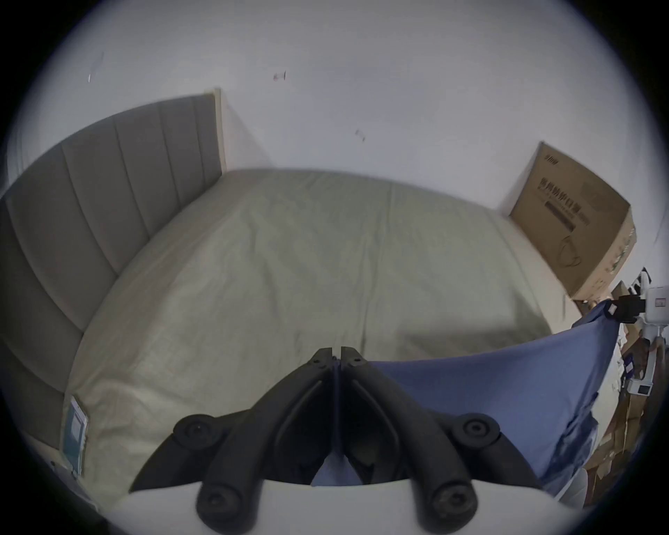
1. how much deeper in the frame is the point at (348,187) than the point at (249,291)
I need it in mm.
339 mm
2. Estimate how far from the lens the point at (392,136) is. I need it in mm.
652 mm
3. How much further from the camera does the point at (255,101) appear to be than the point at (172,237) (mm)?
163 mm
4. Please tell me the depth of the point at (200,254) as seen from the camera. I need it in mm.
356 mm
5. What's the distance from my viewpoint to the point at (286,291) (mm)?
318 mm
6. What is the distance between the point at (286,291) and the point at (255,101), measured point to point (mm)?
771 mm
7. Can you measure the point at (249,291) to the point at (392,136) (mm)?
756 mm
